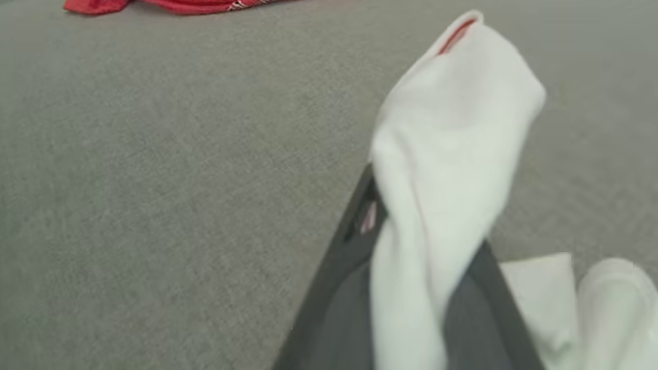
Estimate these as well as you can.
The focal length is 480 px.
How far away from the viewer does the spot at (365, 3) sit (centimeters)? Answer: 37.2 cm.
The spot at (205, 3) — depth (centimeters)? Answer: 36.2 cm.
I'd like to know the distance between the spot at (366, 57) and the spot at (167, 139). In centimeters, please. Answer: 13.2 cm.
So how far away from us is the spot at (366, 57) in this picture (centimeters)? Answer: 31.0 cm.
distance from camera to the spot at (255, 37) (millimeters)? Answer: 335 mm.
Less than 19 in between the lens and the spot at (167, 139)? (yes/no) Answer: Yes.
